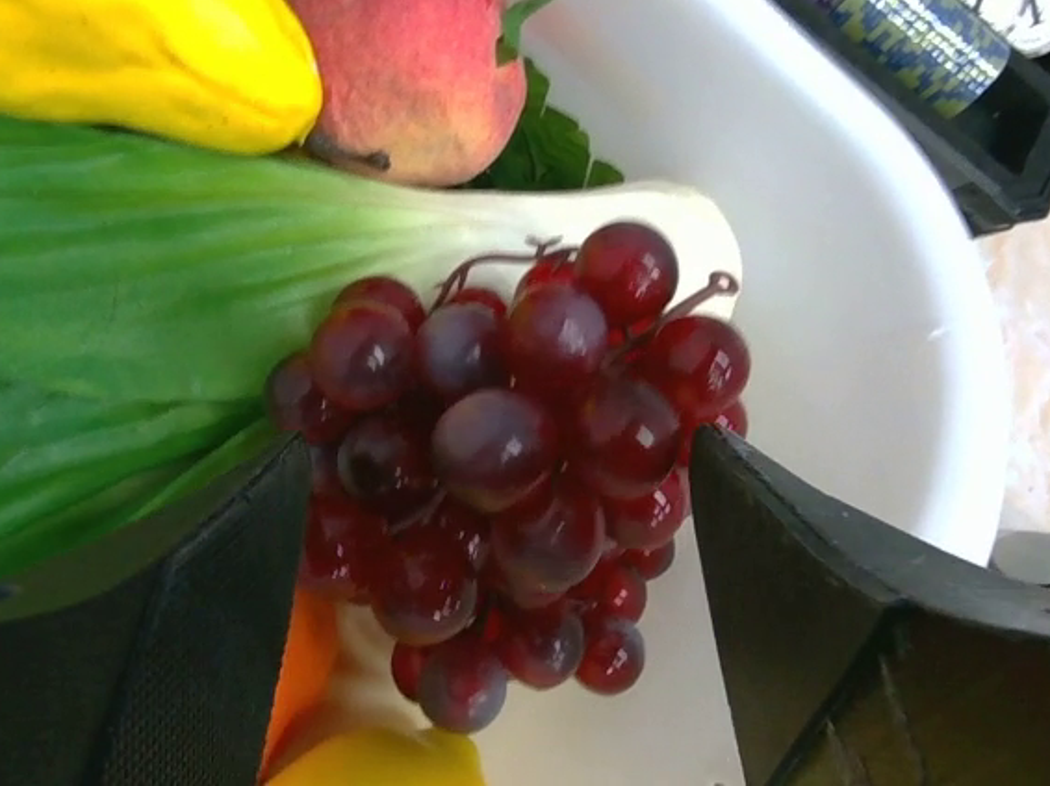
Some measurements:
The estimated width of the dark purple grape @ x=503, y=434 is 2.2 cm.
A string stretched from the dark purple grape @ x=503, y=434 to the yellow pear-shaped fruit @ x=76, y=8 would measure 11.0 cm.
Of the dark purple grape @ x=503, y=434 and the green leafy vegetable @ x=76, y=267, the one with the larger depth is the green leafy vegetable.
